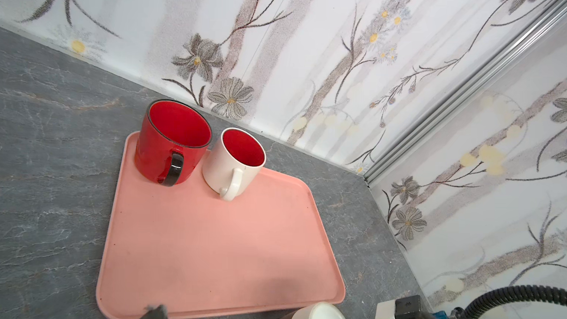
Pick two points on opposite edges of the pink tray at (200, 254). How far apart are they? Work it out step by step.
Physical size ≈ 38.4 cm
Edges: (109, 223), (338, 269)
Apparent size = √((338 - 109)² + (269 - 223)²) = 234 px
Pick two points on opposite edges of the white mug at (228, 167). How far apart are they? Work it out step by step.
Physical size ≈ 11.2 cm
Edges: (212, 188), (253, 136)
Apparent size = √((253 - 212)² + (188 - 136)²) = 66 px
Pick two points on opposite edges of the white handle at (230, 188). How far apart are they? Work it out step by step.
Physical size ≈ 5.1 cm
Edges: (224, 200), (242, 170)
Apparent size = √((242 - 224)² + (200 - 170)²) = 35 px
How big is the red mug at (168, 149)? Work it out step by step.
Physical size ≈ 11.6 cm
Edges: (155, 182), (186, 105)
Apparent size = √((186 - 155)² + (182 - 105)²) = 83 px
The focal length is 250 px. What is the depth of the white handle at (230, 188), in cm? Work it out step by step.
Distance from the camera = focal length × physical size / apparent size = 250 × 5.1 / 35 = 36.4 cm
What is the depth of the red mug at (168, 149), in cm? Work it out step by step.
Distance from the camera = focal length × physical size / apparent size = 250 × 11.6 / 83 = 34.9 cm
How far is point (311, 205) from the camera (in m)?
0.572
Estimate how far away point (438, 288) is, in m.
0.722
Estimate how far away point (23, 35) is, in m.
0.404
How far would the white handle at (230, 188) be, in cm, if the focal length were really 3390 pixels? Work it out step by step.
Distance from the camera = focal length × physical size / apparent size = 3390 × 5.1 / 35 = 494.0 cm
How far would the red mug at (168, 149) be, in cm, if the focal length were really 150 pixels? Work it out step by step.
Distance from the camera = focal length × physical size / apparent size = 150 × 11.6 / 83 = 21.0 cm
